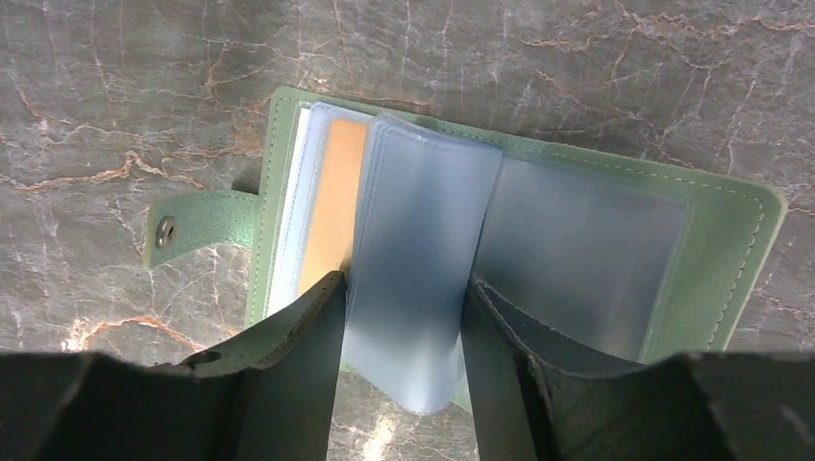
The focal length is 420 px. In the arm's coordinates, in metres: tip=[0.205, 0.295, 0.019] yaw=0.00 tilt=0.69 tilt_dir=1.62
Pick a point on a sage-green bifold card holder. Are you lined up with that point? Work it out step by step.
Sage-green bifold card holder: at (627, 240)
Going straight down, the gripper lands at: (402, 279)
Error right in the image ≈ 0.070 m
Error up in the image ≈ 0.019 m
Image right, in the arm's axes = (cos(yaw), sin(yaw)) = (cos(0.00), sin(0.00)) = (1.000, 0.000)
Image up, in the arm's axes = (-sin(yaw), cos(yaw)) = (0.000, 1.000)
Move = error right * image right + error up * image up = 0.070 * (1.000, 0.000) + 0.019 * (0.000, 1.000) = (0.070, 0.019) m
Goal = tip + move = (0.205, 0.295) + (0.070, 0.019) = (0.275, 0.314) m
Length of the move = sqrt(0.070^2 + 0.019^2) = 0.073 m
Lined up (within 0.02 m)? 0.073 >= 0.02, so no
